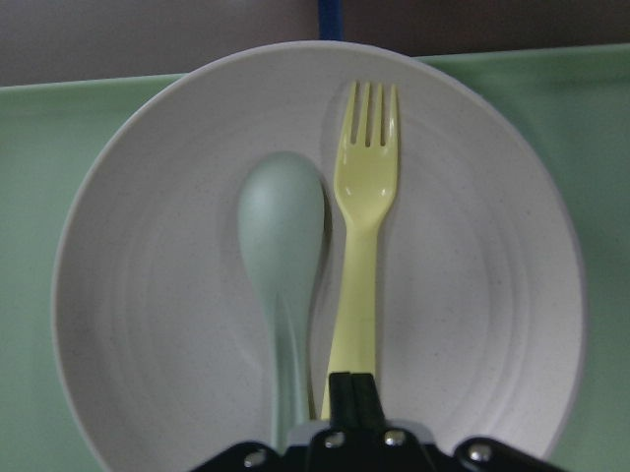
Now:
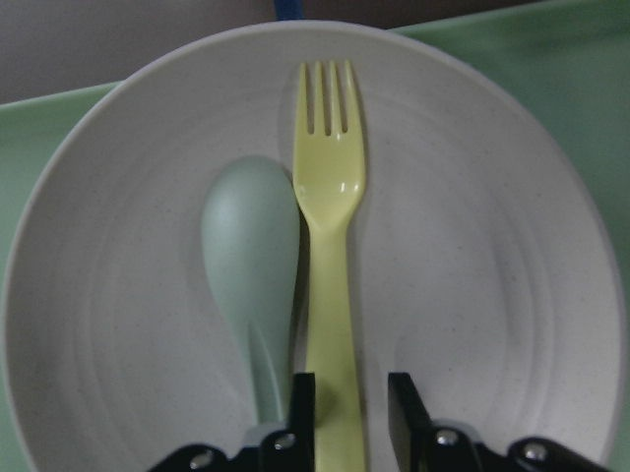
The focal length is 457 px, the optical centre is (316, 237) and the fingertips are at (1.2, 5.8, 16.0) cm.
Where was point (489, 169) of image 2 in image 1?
[490, 187]
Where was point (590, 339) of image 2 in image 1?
[556, 338]
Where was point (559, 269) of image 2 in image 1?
[537, 277]
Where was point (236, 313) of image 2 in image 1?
[266, 284]
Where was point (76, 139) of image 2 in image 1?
[136, 121]
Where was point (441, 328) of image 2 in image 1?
[433, 319]
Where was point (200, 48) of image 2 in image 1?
[253, 55]
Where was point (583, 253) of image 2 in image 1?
[558, 265]
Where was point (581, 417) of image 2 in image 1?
[541, 403]
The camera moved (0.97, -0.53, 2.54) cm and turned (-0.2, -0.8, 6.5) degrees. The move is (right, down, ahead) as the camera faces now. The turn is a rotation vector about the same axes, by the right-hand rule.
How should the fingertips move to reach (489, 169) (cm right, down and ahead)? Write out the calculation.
Same point in image 1: (490, 187)
Lens distortion: small
Without the rotation = (490, 187) rotated by (0.2, 0.8, -6.5) degrees = (490, 165)
Parallax in y = 165 - 169 = -4 px, too small to triangulate
Depth by eye: about 15.4 cm
Right of the camera = (x - centre x) * depth / focal length = (489 - 316) * 15.4 / 457 = 5.8 cm
Down from the camera = (y - centre y) * depth / focal length = (169 - 237) * 15.4 / 457 = -2.3 cm
From the fingertips = (right, down, depth) - fingertips = (5.8, -2.3, 15.4) - (1.2, 5.8, 16.0) = (4.6, -8.1, -0.6) cm
Would the fingertips close on that exact spot? no
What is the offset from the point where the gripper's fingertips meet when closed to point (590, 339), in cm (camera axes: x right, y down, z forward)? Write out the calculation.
Same point in image 1: (556, 338)
Lens distortion: small
Without the rotation = (556, 338) rotated by (0.2, 0.8, -6.5) degrees = (574, 309)
Parallax in y = 309 - 339 = -30 px
Pixels from centre = 309 - 237 = 72 px
Depth = (focal length * move down - pixels from centre * move ahead) / parallax = (457 * (-0.53) - 72 * 2.54) / (-30) = (-242.21 - 182.88) / (-30) = -425.09 / (-30) = 14.2 cm
Right of the camera = (x - centre x) * depth / focal length = (590 - 316) * 14.2 / 457 = 8.5 cm
Down from the camera = (y - centre y) * depth / focal length = (339 - 237) * 14.2 / 457 = 3.2 cm
From the fingertips = (right, down, depth) - fingertips = (8.5, 3.2, 14.2) - (1.2, 5.8, 16.0) = (7.3, -2.6, -1.8) cm
Would the fingertips close on that exact spot? no
